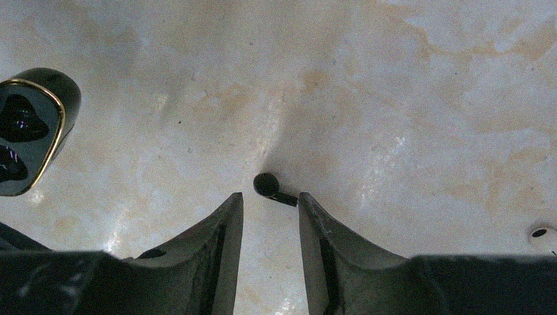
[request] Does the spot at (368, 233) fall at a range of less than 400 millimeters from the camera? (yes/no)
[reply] Yes.
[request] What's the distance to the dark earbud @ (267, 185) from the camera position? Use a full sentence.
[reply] The depth at the dark earbud @ (267, 185) is 174 millimeters.
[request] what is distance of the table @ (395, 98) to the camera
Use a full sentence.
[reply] The estimated depth of the table @ (395, 98) from the camera is 158 millimeters.
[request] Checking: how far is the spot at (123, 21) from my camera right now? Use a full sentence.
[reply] The spot at (123, 21) is at a depth of 170 millimeters.
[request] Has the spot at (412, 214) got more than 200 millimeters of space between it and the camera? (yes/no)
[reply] No.
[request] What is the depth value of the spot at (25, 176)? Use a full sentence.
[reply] The camera is separated from the spot at (25, 176) by 113 millimeters.
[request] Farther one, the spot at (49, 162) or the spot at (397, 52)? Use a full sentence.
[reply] Of the spot at (49, 162) and the spot at (397, 52), the camera is farther from the spot at (397, 52).
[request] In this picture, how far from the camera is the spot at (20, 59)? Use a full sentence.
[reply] The camera sees the spot at (20, 59) at a depth of 187 millimeters.
